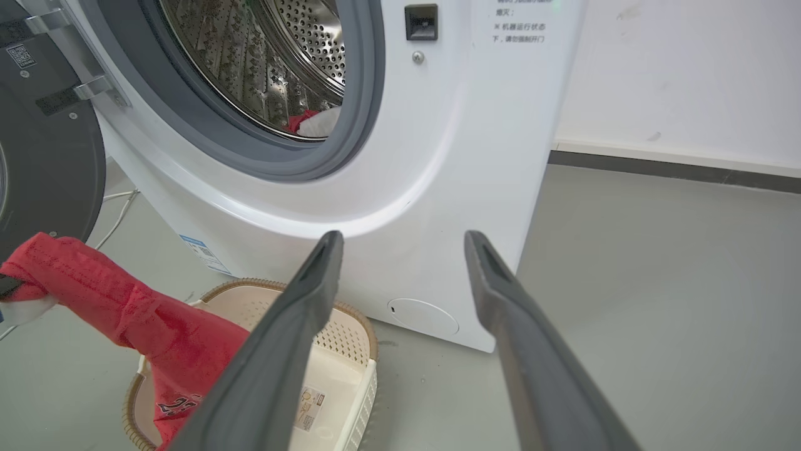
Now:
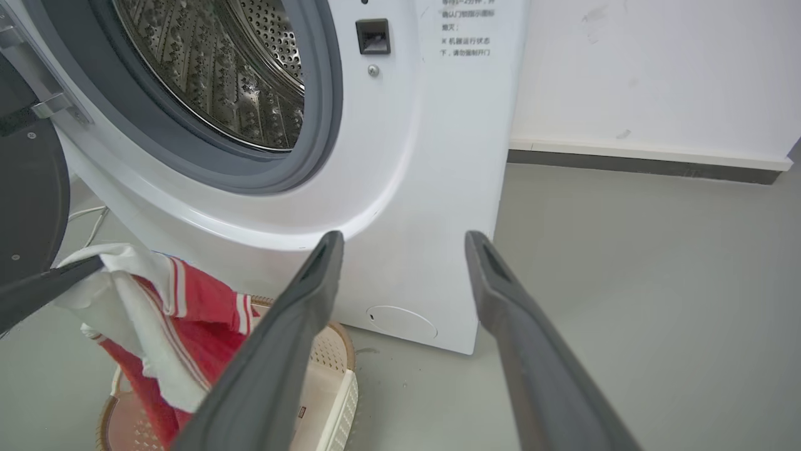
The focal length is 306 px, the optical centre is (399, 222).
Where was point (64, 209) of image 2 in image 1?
[100, 189]
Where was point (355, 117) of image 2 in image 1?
[394, 105]
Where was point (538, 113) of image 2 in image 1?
[566, 111]
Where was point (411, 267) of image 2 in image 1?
[438, 260]
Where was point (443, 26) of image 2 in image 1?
[497, 11]
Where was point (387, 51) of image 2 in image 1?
[434, 37]
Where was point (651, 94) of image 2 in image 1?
[686, 95]
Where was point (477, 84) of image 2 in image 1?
[527, 72]
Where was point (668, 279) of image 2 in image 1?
[696, 286]
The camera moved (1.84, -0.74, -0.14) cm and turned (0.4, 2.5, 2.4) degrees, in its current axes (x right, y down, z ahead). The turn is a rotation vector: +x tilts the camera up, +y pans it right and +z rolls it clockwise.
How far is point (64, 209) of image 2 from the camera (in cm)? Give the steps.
Match in image 1: (100, 189)
Lens distortion: too large to triangulate
Depth by eye ≈ 38.3 cm
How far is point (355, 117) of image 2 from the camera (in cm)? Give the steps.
Match in image 1: (394, 105)
Lens distortion: small
Corrected for the turn = (394, 105) rotated by (-0.4, -2.5, -2.4) degrees = (376, 108)
Disparity in x = 376 - 355 = 21 px
Pixels from centre = 376 - 399 = -23 px
Depth = (focal length * move right - pixels from centre * move ahead) / disparity = (306 * 1.84 - (-23) * (-0.14)) / 21 = (563.04 - 3.22) / 21 = 559.82 / 21 = 26.7 cm
